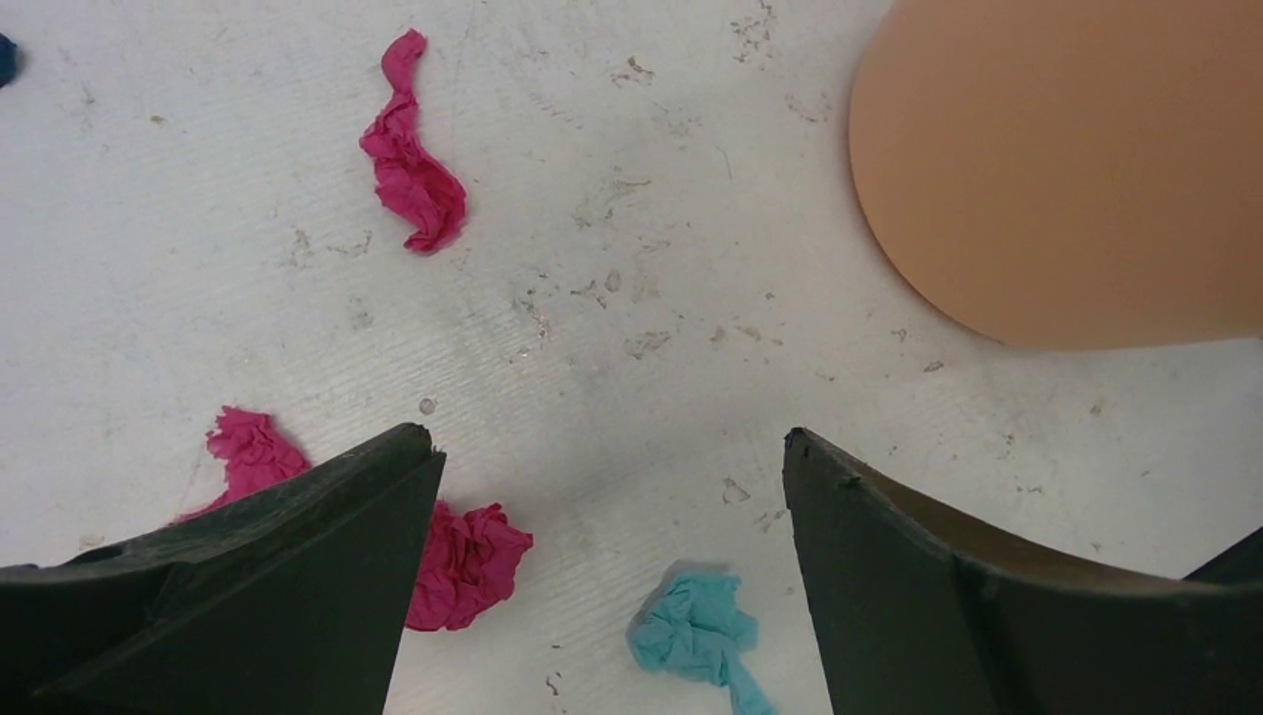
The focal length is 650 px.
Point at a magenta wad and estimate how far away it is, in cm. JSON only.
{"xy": [468, 559], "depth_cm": 25.7}
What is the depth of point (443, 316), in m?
0.28
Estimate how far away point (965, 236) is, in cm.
26.9
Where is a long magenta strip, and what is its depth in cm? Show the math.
Location: (413, 170)
Edges: (383, 54), (433, 250)
Size in the image = √((433 − 383)² + (250 − 54)²) = 202 px
Physical size ≈ 9.3 cm
Distance from the camera = focal length × physical size ÷ size in the image = 650 × 9.3 ÷ 202 = 29.9 cm
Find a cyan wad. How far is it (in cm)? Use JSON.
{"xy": [693, 633], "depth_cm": 27.4}
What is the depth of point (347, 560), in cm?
10.3
